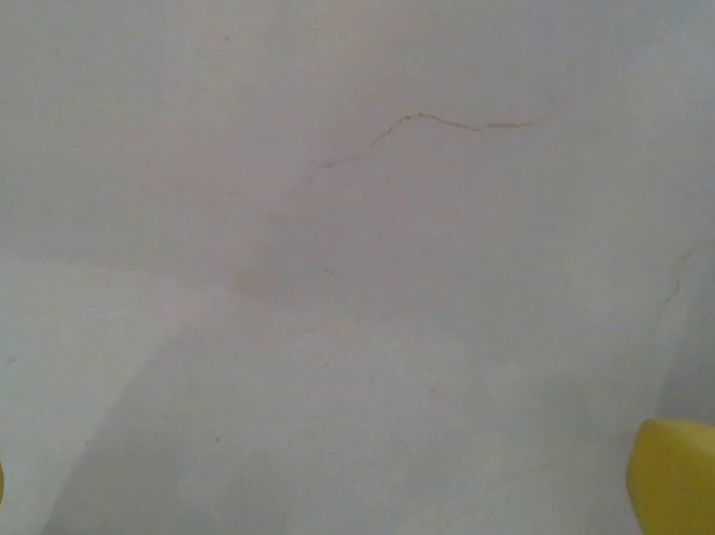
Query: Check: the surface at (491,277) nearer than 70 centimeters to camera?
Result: Yes
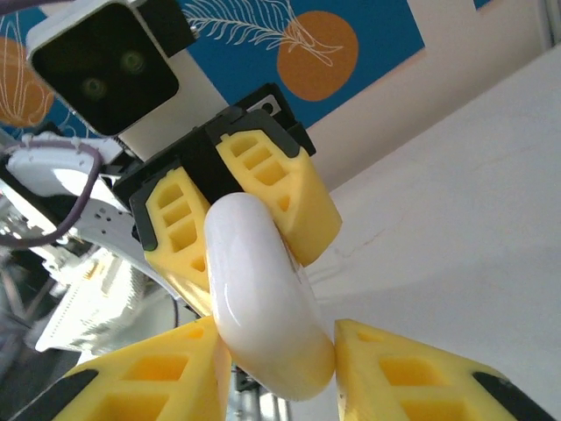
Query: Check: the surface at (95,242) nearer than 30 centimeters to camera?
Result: No
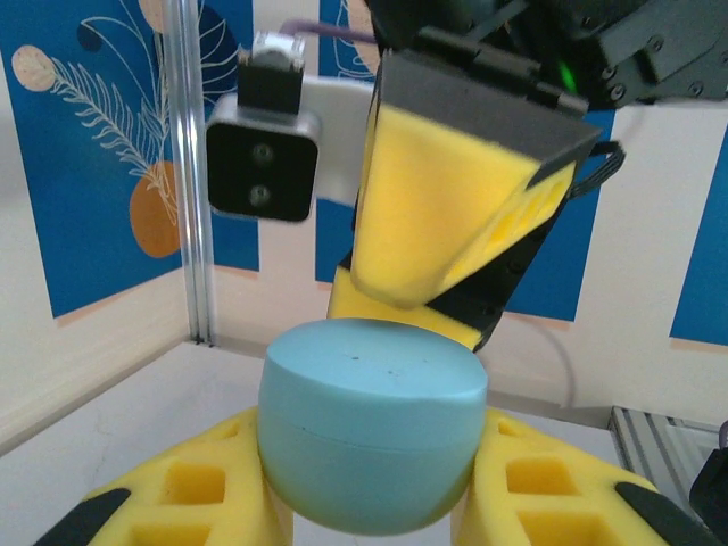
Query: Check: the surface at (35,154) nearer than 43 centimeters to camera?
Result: No
